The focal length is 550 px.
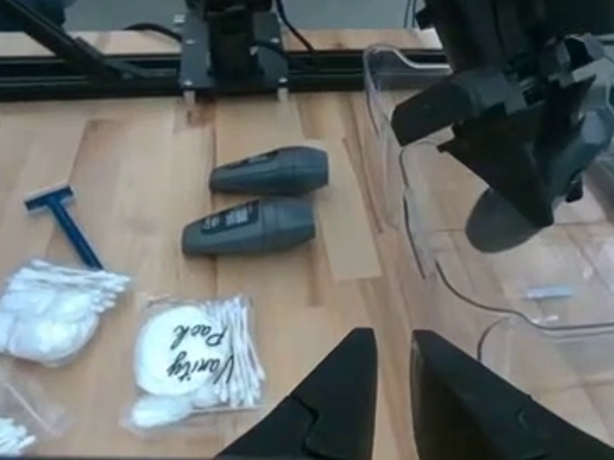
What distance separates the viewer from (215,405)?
0.348 m

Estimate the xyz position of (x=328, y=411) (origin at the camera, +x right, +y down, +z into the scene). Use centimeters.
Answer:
(0.3, 2.3, 6.8)

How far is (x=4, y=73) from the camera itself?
657mm

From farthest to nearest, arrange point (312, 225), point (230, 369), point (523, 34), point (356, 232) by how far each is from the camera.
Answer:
point (356, 232) > point (312, 225) > point (230, 369) > point (523, 34)

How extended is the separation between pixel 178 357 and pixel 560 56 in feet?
0.962

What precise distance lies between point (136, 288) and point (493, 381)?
1.289ft

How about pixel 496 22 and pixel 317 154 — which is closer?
pixel 496 22

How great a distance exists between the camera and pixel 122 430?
34.8 centimetres

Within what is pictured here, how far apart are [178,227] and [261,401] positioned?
192 mm

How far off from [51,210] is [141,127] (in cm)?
15.3

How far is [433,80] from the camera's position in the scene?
26.63 inches

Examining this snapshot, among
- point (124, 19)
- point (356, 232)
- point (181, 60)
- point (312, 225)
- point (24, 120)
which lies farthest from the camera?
point (124, 19)

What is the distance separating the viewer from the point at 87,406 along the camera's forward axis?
36.0 cm

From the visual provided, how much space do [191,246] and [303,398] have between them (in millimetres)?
392

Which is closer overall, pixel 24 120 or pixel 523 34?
pixel 523 34

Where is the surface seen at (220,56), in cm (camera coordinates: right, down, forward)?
(-9.6, -19.5, 63.7)

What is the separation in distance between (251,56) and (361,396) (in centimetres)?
61.3

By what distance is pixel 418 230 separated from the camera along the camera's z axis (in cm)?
38.1

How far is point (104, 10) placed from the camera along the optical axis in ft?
7.581

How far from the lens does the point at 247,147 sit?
58.6 cm

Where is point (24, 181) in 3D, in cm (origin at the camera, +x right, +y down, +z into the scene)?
(-26.4, -4.5, 53.7)

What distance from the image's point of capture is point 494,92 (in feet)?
0.856

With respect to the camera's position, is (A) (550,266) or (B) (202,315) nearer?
(B) (202,315)
